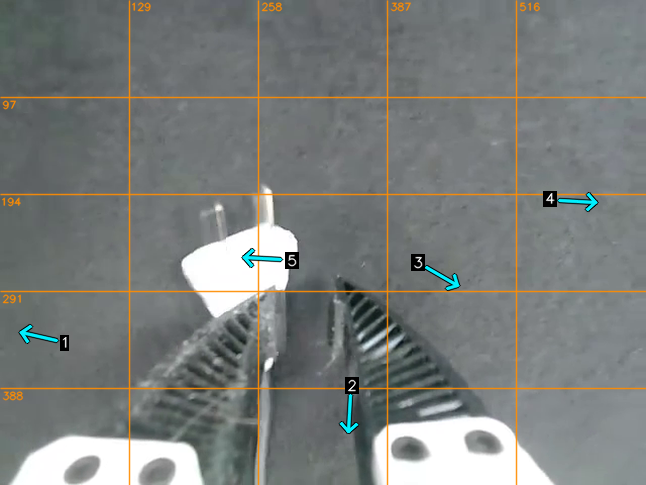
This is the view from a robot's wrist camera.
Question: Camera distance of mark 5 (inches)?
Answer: The estimated depth of mark 5 from the camera is 4.7 inches.

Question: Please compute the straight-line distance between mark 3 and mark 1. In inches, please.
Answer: The distance of mark 3 from mark 1 is about 4.7 inches.

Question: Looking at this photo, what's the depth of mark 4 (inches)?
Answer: The depth at mark 4 is 5.2 inches.

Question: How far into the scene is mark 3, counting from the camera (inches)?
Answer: The camera's distance to mark 3 comes out to 5.3 inches.

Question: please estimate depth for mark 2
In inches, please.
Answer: The z-distance from the camera to mark 2 is 5.9 inches.

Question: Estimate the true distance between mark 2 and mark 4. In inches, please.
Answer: Straight-line distance, mark 2 to mark 4: 4.0 inches.

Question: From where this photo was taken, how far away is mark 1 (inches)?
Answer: The distance from the camera to mark 1 is 4.7 inches.

